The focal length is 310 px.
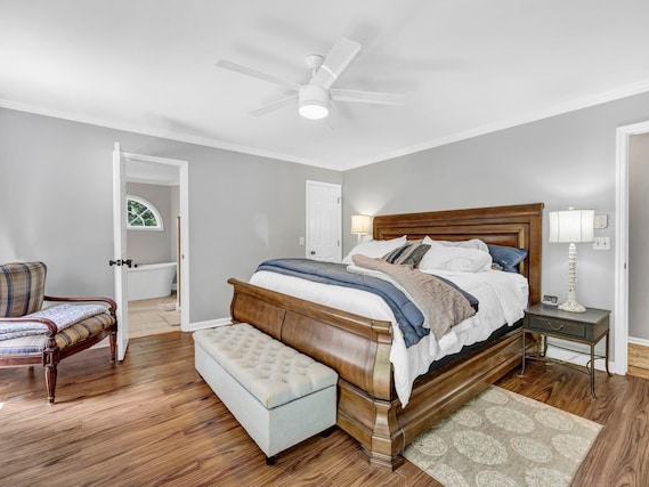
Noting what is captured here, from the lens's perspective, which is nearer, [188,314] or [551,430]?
[551,430]

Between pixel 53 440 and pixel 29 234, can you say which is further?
pixel 29 234

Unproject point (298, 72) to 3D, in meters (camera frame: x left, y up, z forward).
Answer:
(0.20, 1.33, 2.41)

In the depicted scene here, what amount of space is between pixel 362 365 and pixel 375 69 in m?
2.10

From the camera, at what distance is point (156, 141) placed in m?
3.79

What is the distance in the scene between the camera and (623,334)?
261 centimetres

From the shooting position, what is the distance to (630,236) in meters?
3.40

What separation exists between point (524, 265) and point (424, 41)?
2392 millimetres

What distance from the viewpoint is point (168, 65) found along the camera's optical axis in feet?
7.73

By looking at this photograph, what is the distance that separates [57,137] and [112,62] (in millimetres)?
1522

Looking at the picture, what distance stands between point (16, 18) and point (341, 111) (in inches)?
93.7

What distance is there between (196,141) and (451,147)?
324cm

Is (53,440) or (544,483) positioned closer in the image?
(544,483)

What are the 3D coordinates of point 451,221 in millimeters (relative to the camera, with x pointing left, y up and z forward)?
(-1576, 268, 3791)

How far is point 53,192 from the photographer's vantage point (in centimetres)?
322

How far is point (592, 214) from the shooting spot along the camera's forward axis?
2495 mm

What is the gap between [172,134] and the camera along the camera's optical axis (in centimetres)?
384

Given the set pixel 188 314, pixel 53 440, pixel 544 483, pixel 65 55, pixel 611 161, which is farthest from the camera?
pixel 188 314

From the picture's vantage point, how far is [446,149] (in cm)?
389

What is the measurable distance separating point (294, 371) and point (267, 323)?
849 mm

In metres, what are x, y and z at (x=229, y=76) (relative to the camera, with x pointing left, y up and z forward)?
(0.76, 1.34, 2.50)

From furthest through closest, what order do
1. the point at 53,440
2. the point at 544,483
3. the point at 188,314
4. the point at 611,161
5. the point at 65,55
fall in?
1. the point at 188,314
2. the point at 611,161
3. the point at 65,55
4. the point at 53,440
5. the point at 544,483

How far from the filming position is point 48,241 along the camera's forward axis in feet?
10.5
